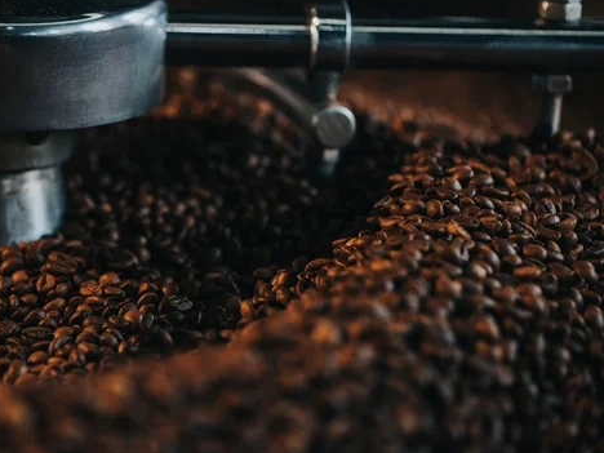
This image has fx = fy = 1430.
The depth of the screw head at pixel (334, 125) is 84.9cm.
The true width of the screw head at pixel (334, 125) is 2.6cm.
